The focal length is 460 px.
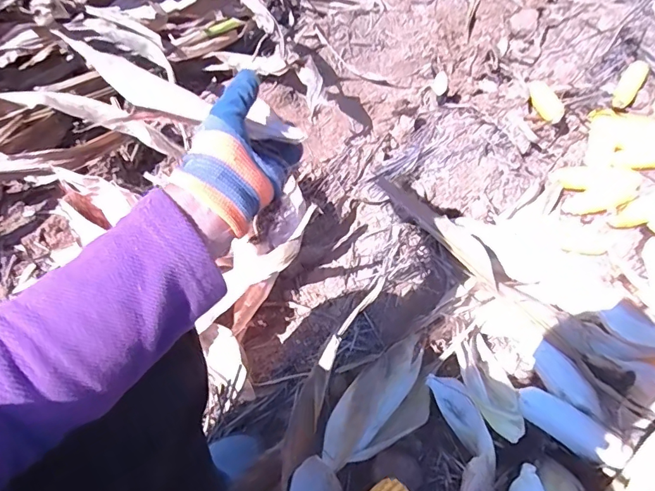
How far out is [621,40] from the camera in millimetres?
1208

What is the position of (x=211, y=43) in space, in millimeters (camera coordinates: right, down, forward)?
(-250, -437, 978)

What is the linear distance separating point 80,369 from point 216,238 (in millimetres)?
122

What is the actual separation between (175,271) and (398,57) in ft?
3.255

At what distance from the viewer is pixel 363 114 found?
3.442 feet

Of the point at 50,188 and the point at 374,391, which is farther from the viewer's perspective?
the point at 50,188

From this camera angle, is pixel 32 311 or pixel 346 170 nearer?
pixel 32 311

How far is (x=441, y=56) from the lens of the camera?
1.169 meters

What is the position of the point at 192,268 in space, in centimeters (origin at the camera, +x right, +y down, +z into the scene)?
(-9.5, 1.6, 32.1)

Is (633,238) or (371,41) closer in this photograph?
(633,238)

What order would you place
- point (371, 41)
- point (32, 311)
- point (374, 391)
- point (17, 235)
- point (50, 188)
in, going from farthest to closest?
point (371, 41) → point (50, 188) → point (17, 235) → point (374, 391) → point (32, 311)

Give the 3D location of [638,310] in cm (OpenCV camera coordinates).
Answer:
(55.9, 11.6, 83.8)

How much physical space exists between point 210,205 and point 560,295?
75.2cm

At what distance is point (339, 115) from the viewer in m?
1.042

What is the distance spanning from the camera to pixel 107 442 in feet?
1.372

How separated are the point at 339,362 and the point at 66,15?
0.878 metres

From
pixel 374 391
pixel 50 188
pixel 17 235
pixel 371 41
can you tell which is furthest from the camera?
pixel 371 41

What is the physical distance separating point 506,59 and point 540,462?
0.968 meters

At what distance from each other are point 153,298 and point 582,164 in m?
1.055

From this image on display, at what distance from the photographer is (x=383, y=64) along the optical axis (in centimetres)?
111.7

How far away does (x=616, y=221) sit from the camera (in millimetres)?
967

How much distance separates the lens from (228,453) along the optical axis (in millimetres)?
685

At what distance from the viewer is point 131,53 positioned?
0.846 meters
